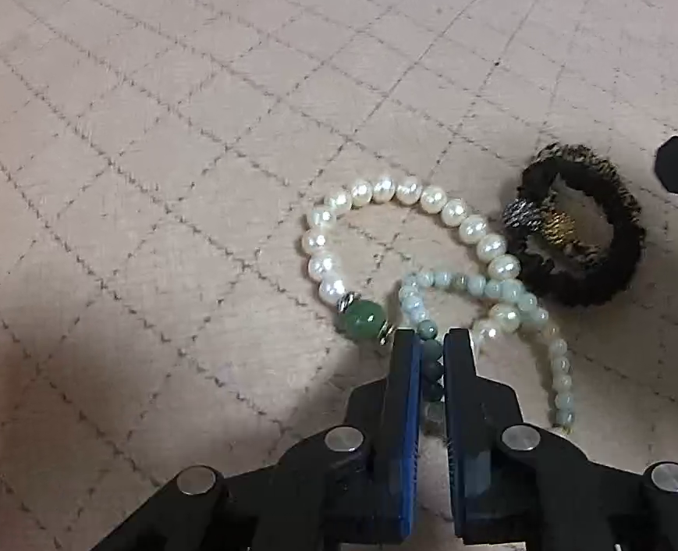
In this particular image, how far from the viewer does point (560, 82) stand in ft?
0.726

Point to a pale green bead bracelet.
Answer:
(491, 287)

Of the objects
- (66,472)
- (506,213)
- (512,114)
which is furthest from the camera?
(512,114)

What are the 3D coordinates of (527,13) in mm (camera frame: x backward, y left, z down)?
(-262, -119, -171)

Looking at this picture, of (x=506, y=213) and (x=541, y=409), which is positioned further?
(x=506, y=213)

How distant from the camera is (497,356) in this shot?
0.455ft

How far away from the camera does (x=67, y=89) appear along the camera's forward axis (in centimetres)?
18.2

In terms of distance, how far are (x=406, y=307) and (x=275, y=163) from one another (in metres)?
0.071

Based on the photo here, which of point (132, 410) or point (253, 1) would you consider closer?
point (132, 410)

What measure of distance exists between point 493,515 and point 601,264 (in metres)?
0.115

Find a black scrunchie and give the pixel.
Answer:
(598, 287)

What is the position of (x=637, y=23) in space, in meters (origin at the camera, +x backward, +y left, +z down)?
(-0.288, -0.231, -0.199)

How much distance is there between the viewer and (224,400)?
125mm

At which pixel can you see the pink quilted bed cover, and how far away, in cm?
(201, 72), 19.4 cm

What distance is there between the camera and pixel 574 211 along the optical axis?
0.542 feet

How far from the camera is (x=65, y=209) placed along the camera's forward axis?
150 mm

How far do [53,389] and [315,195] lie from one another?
10.7cm

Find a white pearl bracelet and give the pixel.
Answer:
(389, 194)

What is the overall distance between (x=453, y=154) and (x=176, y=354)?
12.6 centimetres

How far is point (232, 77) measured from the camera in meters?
0.193

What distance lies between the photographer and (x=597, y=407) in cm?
13.0
